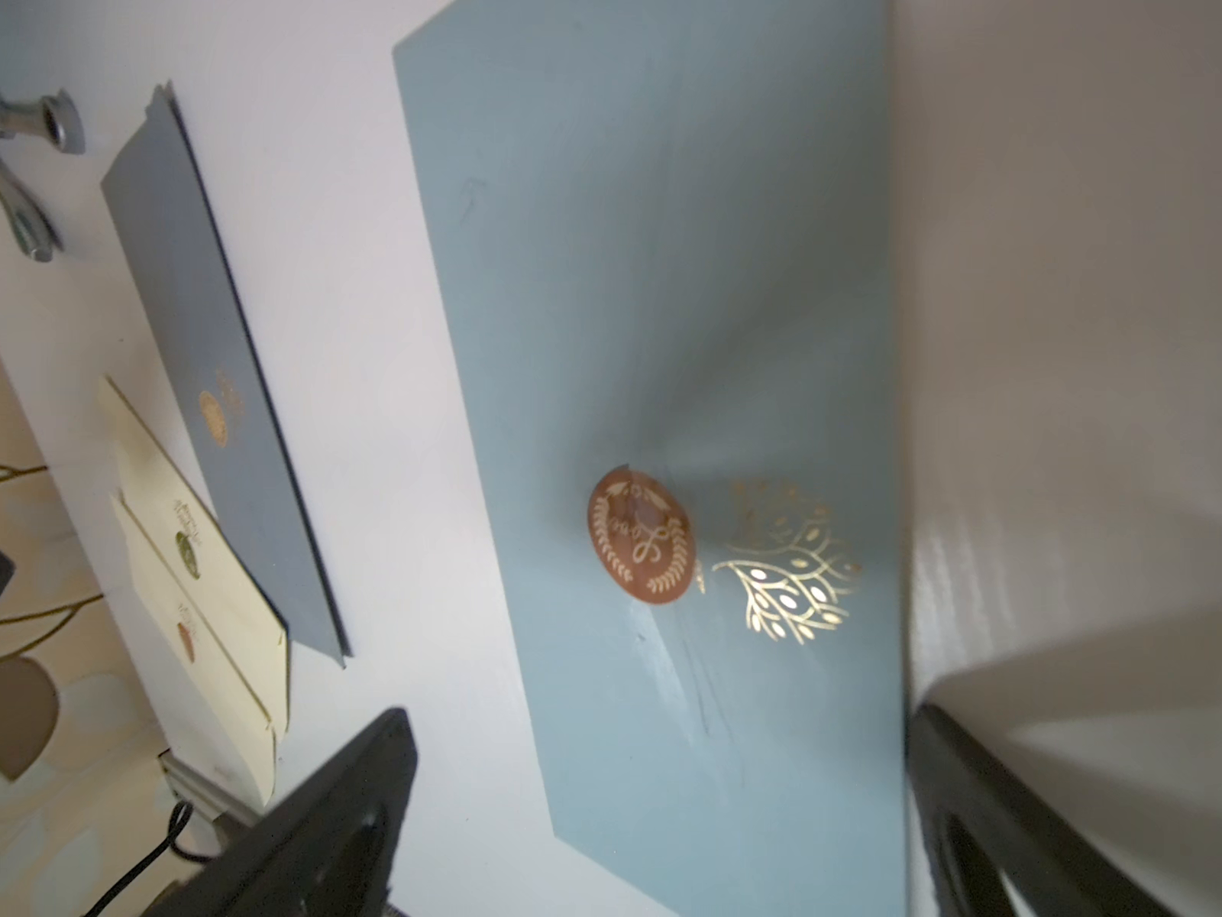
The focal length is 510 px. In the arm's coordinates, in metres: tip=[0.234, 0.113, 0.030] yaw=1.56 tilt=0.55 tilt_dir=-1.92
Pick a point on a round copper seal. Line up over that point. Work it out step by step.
Round copper seal: pixel (638, 537)
Going straight down, the gripper lands at: (716, 656)
Offset right in the picture ≈ -0.020 m
Offset up in the picture ≈ 0.023 m
Picture right, in the arm's axes = (cos(yaw), sin(yaw)) = (cos(1.56), sin(1.56)) = (0.011, 1.000)
Picture up, in the arm's axes = (-sin(yaw), cos(yaw)) = (-1.000, 0.011)
Move = offset right × picture right + offset up × picture up = -0.020 × (0.011, 1.000) + 0.023 × (-1.000, 0.011) = (-0.023, -0.020) m
Goal = tip + move = (0.234, 0.113) + (-0.023, -0.020) = (0.211, 0.093) m
Distance to move = √((-0.023)² + (-0.020)²) = 0.030 m
Lined up before moving (within 0.02 m)? 0.030 ≥ 0.02, so no
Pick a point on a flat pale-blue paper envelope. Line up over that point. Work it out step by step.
Flat pale-blue paper envelope: pixel (662, 278)
Going straight down, the gripper lands at: (716, 656)
Offset right in the picture ≈ -0.014 m
Offset up in the picture ≈ 0.077 m
Picture right, in the arm's axes = (cos(yaw), sin(yaw)) = (cos(1.56), sin(1.56)) = (0.011, 1.000)
Picture up, in the arm's axes = (-sin(yaw), cos(yaw)) = (-1.000, 0.011)
Move = offset right × picture right + offset up × picture up = -0.014 × (0.011, 1.000) + 0.077 × (-1.000, 0.011) = (-0.077, -0.013) m
Goal = tip + move = (0.234, 0.113) + (-0.077, -0.013) = (0.157, 0.100) m
Distance to move = √((-0.077)² + (-0.013)²) = 0.078 m
Lined up before moving (within 0.02 m)? 0.078 ≥ 0.02, so no
